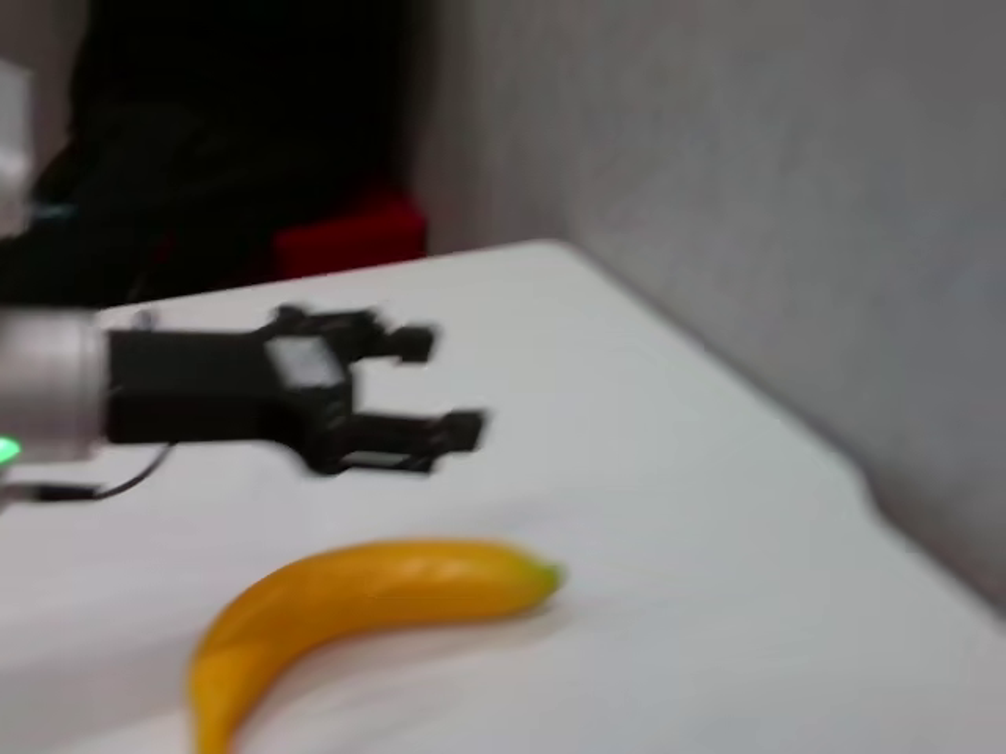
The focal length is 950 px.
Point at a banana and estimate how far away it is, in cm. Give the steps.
Position in the image: (360, 605)
Opposite edges: (189, 691), (503, 543)
Size in pixels = √((503 − 189)² + (691 − 543)²) = 347 px
Physical size ≈ 16.8 cm
Depth = focal length × physical size / size in pixels = 950 × 16.8 / 347 = 46.0 cm
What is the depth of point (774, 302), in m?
0.672
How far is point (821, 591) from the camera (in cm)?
53.4
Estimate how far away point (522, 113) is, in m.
0.962
